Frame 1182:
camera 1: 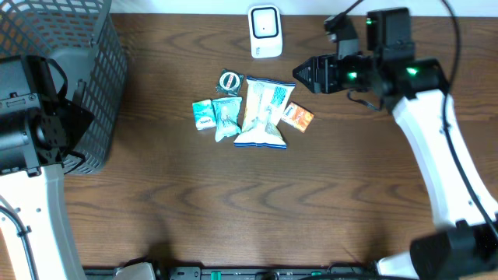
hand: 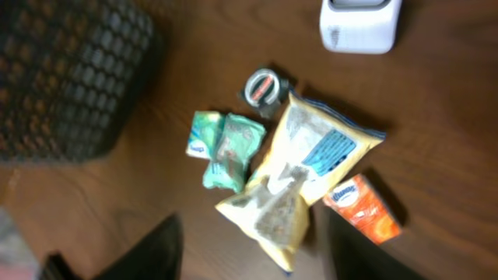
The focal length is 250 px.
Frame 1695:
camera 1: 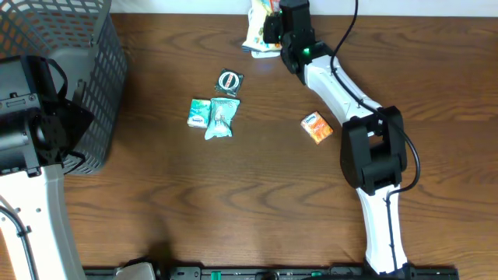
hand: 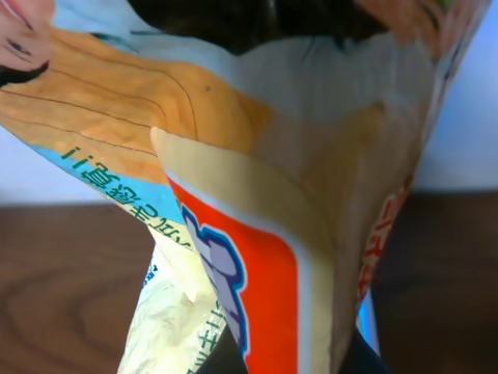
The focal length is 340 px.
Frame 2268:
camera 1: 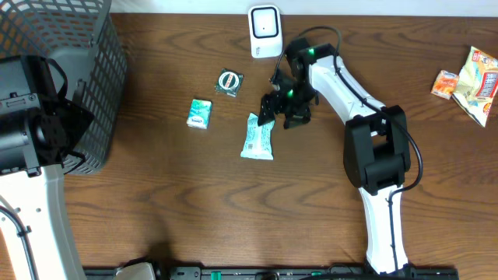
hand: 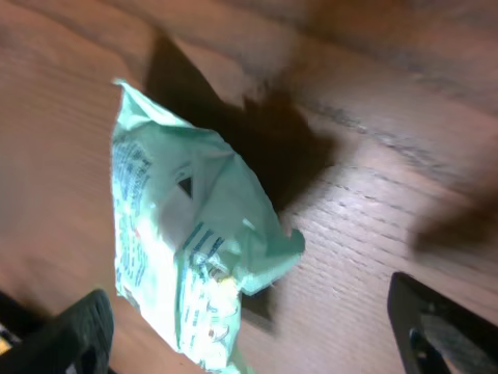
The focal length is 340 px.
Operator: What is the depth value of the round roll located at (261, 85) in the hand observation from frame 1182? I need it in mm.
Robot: 391 millimeters.
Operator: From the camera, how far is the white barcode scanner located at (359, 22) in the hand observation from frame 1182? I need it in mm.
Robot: 298 millimeters.
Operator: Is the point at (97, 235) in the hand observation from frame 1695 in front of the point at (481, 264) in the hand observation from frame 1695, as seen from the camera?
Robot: No.
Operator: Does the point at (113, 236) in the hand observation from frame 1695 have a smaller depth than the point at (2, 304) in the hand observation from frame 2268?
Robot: Yes.
